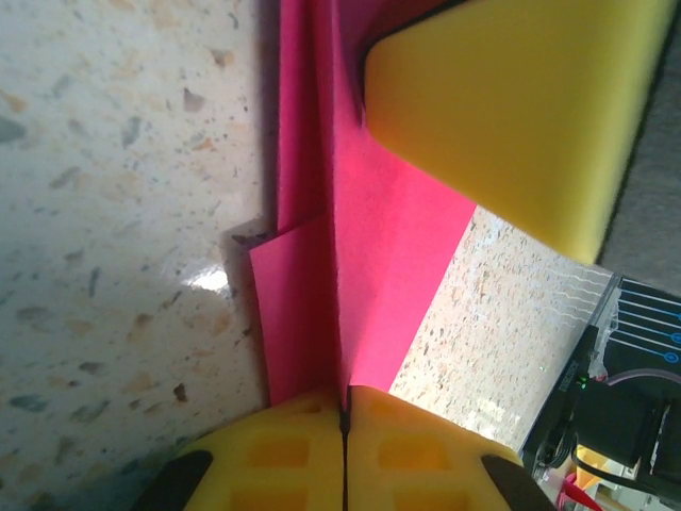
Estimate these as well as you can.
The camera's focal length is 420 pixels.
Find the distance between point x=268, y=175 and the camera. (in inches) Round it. approximately 3 inches
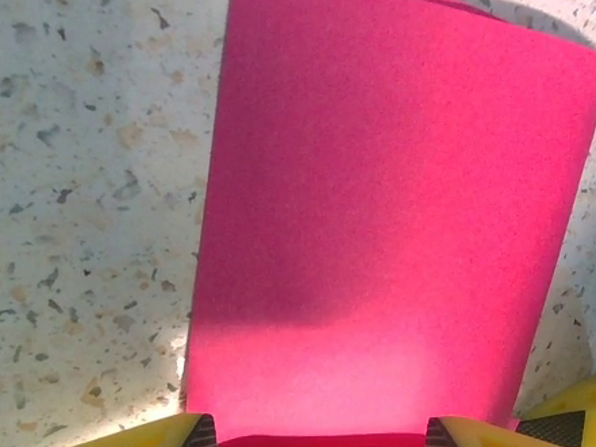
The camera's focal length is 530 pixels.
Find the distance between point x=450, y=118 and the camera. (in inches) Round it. approximately 4 inches
